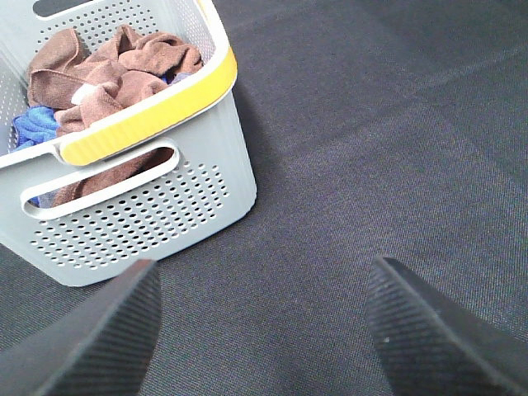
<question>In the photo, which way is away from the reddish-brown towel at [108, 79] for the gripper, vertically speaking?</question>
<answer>Down.</answer>
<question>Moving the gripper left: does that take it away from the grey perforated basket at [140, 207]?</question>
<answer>No.</answer>
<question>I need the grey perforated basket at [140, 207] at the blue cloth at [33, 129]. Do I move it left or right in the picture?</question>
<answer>Left.</answer>
